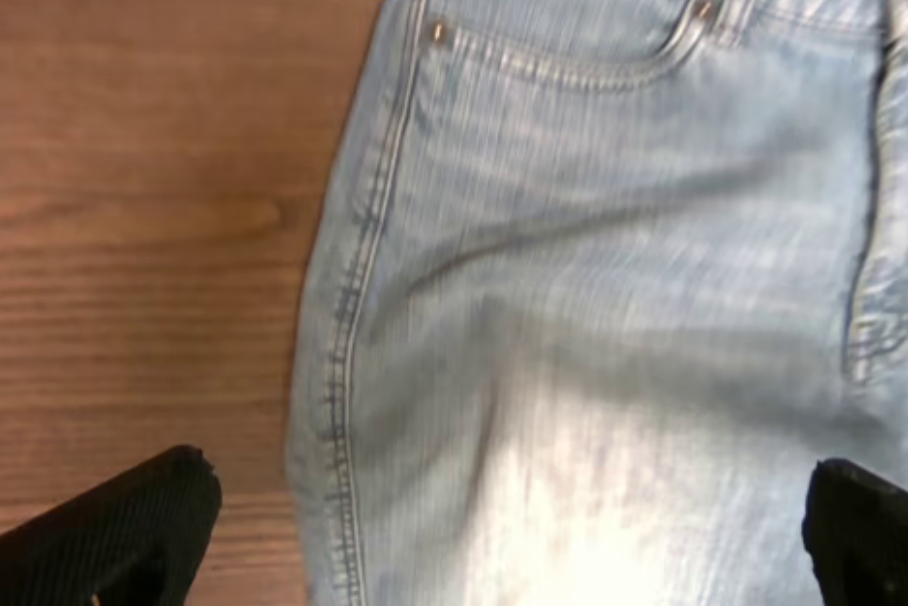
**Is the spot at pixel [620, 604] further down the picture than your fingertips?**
Yes.

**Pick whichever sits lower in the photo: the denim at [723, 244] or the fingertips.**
In the photo, the fingertips appear lower than the denim at [723, 244].

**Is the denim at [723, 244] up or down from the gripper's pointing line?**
Move down.

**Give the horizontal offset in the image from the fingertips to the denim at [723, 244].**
Approximately 9.3 centimetres right.

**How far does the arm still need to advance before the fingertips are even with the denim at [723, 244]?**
18.0 centimetres in the pointing direction.

